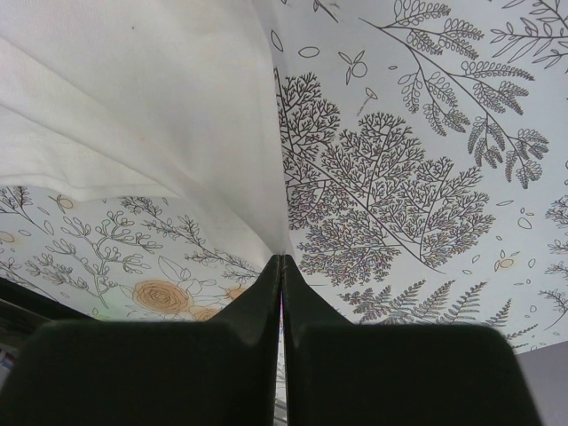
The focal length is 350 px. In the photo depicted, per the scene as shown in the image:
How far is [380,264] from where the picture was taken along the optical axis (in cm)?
20.6

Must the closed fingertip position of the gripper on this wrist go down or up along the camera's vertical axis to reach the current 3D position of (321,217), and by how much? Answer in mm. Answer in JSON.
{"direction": "up", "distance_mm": 19}

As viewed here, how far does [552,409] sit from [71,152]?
36.3cm

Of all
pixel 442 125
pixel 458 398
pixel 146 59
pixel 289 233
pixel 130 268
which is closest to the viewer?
pixel 458 398

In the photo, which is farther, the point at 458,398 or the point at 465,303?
the point at 465,303

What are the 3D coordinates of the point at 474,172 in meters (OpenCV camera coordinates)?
(0.087, -0.020, 0.159)

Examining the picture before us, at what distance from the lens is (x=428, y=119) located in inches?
5.60

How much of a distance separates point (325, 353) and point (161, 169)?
141 mm

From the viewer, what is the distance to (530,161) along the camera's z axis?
0.505 ft

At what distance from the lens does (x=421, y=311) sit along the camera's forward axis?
0.780ft

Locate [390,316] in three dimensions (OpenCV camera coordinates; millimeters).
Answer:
(74, 70, 244)

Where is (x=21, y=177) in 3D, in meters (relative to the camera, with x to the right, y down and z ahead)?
(-0.126, -0.019, 0.165)

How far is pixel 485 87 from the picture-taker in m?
0.132

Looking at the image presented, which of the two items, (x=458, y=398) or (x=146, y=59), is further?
(x=146, y=59)

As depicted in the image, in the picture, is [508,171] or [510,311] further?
[510,311]

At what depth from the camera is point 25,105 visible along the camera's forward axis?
0.444 ft

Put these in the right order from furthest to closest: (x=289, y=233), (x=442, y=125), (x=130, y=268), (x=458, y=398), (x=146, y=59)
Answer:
(x=130, y=268), (x=289, y=233), (x=442, y=125), (x=146, y=59), (x=458, y=398)

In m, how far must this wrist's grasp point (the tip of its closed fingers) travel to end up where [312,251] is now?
0.054

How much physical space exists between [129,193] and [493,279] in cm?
21.4

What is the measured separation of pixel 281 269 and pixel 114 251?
0.425 feet

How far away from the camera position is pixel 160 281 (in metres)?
0.225

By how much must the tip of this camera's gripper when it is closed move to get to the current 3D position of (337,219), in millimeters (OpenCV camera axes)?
(29, -18, 33)

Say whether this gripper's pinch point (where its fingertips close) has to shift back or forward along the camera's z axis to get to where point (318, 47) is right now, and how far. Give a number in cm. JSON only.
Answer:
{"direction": "back", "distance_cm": 2.4}

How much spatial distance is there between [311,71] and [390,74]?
0.098ft

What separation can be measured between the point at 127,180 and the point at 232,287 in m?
0.098

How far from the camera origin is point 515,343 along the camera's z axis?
26.4cm

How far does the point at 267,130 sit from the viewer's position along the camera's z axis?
144mm
